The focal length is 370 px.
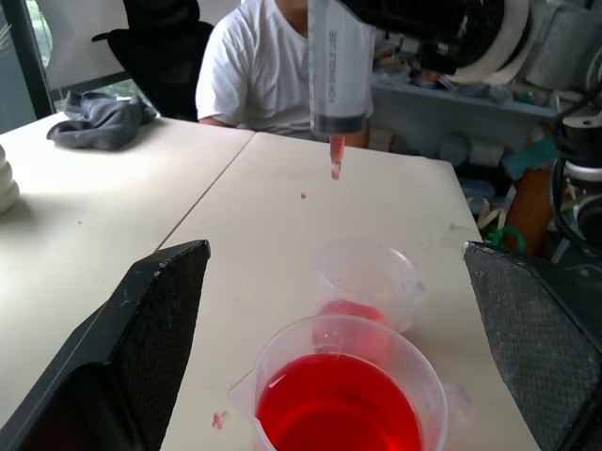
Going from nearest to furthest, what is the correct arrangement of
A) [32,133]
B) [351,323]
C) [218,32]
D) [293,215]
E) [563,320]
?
[563,320]
[351,323]
[293,215]
[32,133]
[218,32]

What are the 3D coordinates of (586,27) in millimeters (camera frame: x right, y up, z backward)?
(171, 122, -219)

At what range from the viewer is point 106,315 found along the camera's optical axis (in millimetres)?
63

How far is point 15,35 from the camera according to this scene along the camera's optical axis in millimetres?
801

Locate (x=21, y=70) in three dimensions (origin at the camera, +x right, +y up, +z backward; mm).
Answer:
(-641, 362, -828)

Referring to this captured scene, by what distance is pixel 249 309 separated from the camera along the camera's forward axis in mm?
344

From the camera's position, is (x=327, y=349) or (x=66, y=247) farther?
(x=66, y=247)

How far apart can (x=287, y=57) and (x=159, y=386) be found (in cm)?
97.9

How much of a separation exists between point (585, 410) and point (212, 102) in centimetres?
94.6

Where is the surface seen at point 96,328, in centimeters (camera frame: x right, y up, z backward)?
(-3.4, -1.7, -6.1)

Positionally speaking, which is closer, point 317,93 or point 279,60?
point 317,93

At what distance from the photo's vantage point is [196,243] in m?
0.098

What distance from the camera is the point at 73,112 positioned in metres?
0.643

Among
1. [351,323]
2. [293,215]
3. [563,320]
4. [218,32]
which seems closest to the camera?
[563,320]

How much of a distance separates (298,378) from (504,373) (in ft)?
0.526

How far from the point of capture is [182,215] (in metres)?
0.464

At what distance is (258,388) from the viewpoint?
194 millimetres

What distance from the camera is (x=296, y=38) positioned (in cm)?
91.4

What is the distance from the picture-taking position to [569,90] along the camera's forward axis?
0.803 feet

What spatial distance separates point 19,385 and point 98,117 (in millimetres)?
471

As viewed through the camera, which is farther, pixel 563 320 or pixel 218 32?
pixel 218 32

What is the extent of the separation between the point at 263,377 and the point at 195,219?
0.297 metres

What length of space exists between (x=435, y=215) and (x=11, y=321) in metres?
0.495
